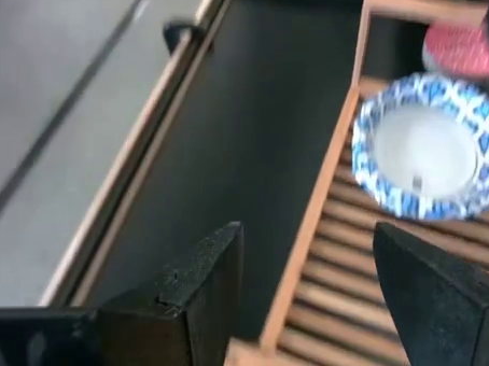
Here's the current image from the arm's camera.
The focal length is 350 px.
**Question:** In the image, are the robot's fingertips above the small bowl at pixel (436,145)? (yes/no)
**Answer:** no

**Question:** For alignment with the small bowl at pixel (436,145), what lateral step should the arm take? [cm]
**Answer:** right by 18.9 cm

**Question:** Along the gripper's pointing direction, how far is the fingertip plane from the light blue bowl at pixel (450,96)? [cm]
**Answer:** 33.9 cm

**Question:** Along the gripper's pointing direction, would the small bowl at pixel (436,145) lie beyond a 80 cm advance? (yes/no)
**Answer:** no

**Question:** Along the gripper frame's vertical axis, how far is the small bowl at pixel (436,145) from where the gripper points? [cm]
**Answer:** down by 5.9 cm

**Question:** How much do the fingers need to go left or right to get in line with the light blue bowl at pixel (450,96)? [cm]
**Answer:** right by 20.1 cm

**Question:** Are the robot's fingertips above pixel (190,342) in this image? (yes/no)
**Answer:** yes

